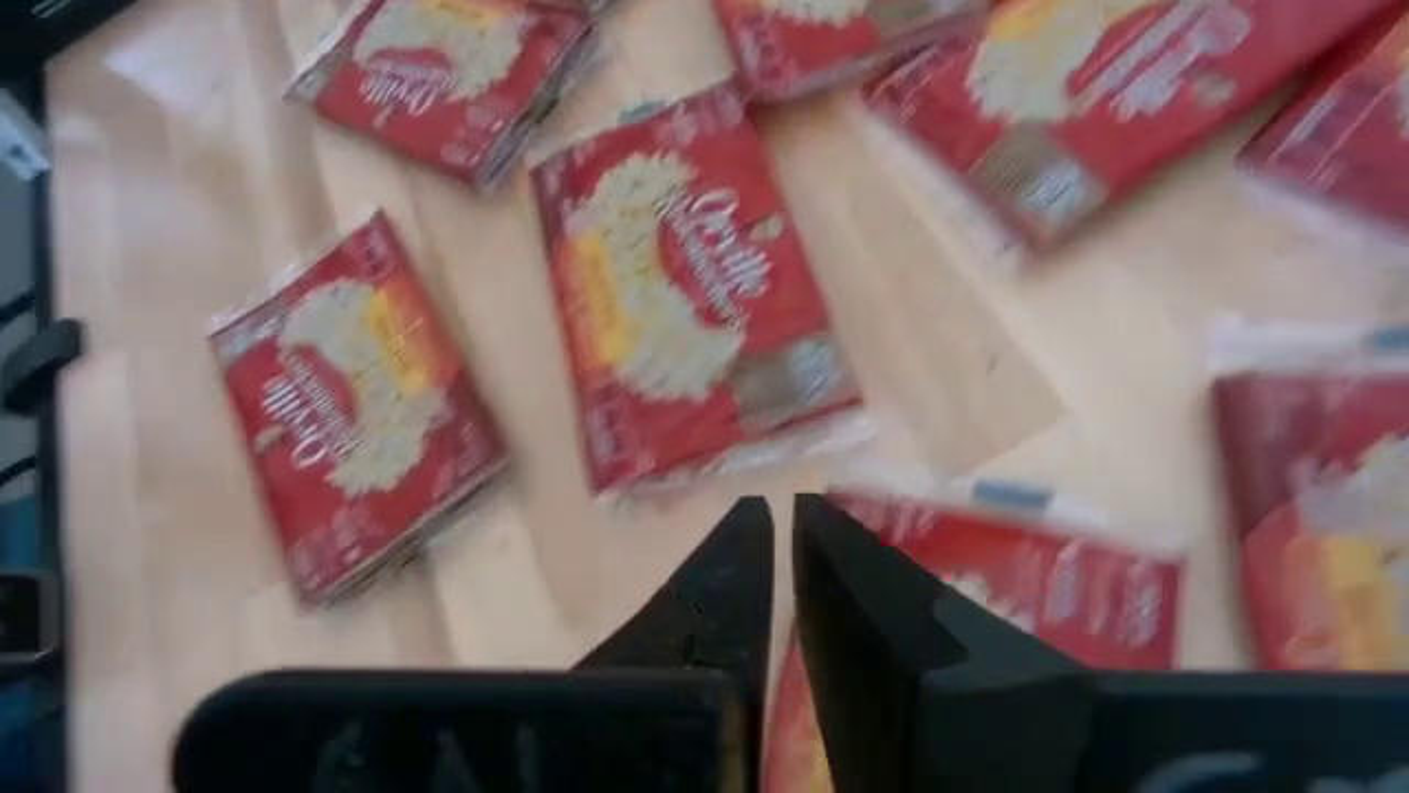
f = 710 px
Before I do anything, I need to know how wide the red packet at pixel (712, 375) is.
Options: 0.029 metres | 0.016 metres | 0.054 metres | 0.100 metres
0.100 metres

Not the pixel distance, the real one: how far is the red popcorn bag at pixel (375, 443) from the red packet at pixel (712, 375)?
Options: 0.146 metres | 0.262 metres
0.146 metres

